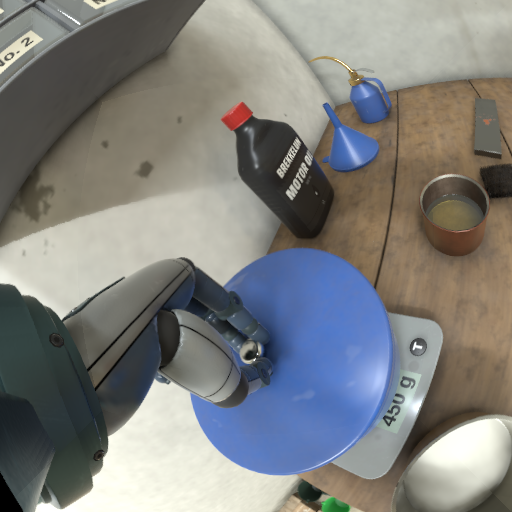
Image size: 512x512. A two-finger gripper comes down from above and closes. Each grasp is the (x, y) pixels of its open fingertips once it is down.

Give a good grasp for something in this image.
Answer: [[470, 122], [504, 127]]

